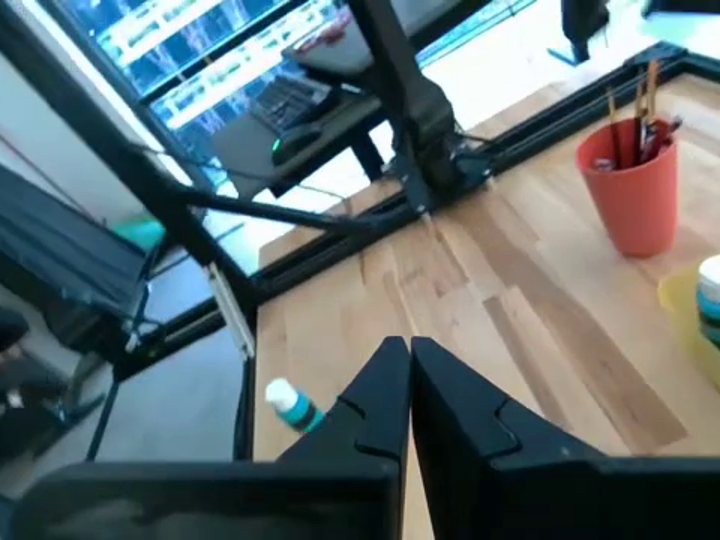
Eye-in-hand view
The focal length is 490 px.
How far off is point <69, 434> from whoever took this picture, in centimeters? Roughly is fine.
~248cm.
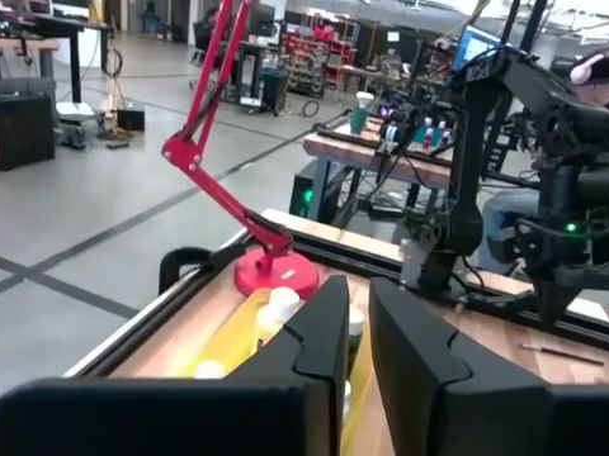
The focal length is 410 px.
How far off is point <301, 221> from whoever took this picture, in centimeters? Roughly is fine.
~97cm.
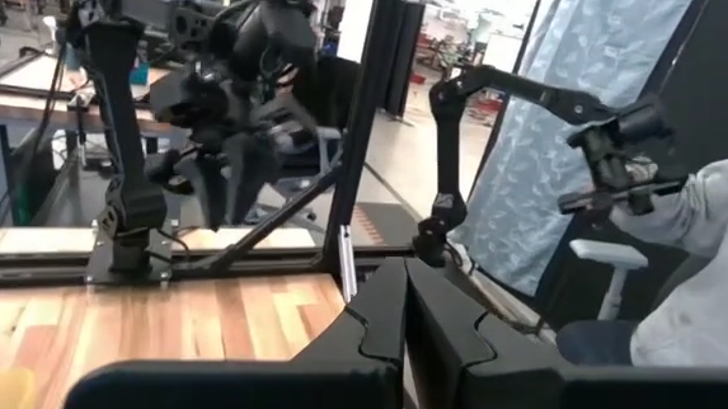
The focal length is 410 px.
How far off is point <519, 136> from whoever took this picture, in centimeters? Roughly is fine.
~230cm.
